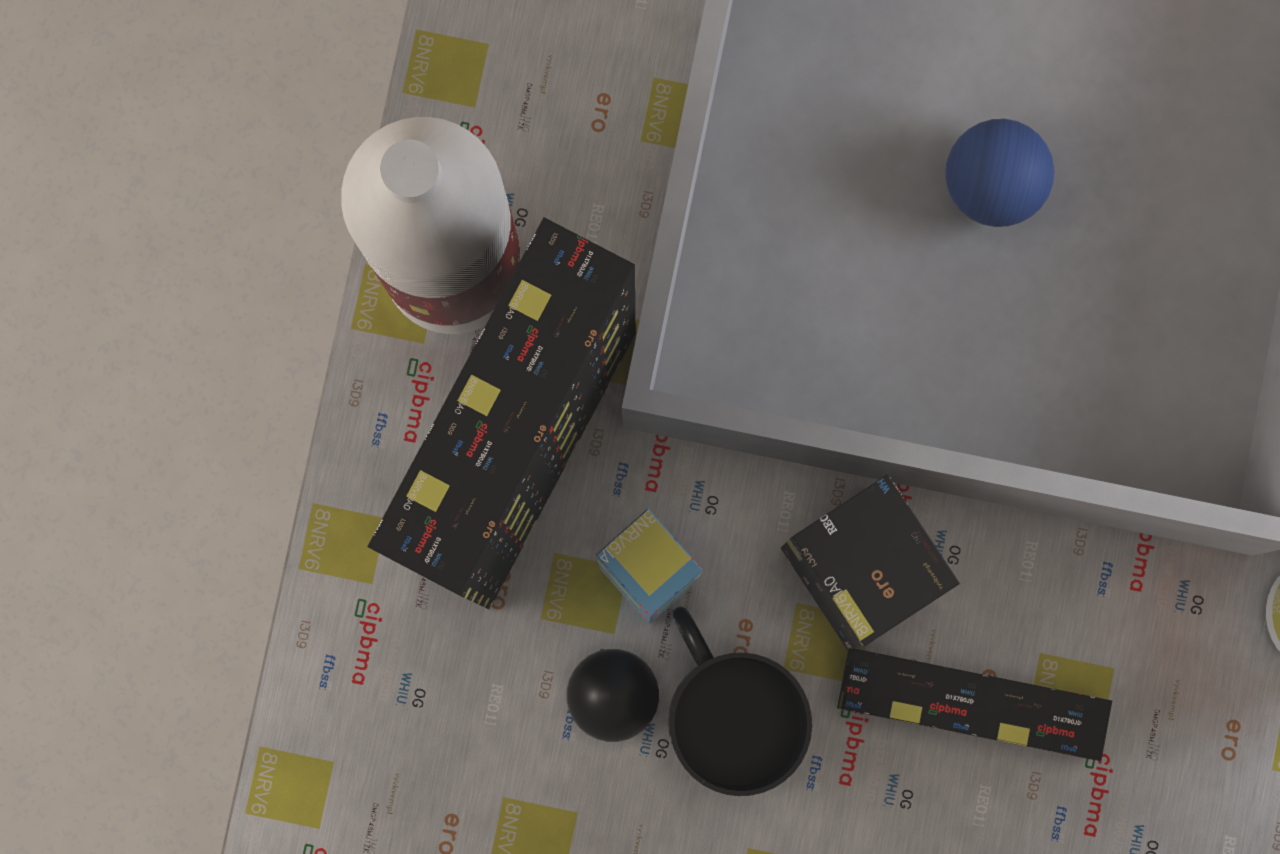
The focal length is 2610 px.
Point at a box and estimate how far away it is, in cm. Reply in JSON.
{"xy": [869, 564], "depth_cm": 149.7}
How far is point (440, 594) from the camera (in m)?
1.623
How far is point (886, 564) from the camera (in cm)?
149.7
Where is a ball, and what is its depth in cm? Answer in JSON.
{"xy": [612, 695], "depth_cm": 156.1}
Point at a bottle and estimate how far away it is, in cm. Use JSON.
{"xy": [432, 222], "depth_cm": 137.1}
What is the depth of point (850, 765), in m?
1.613
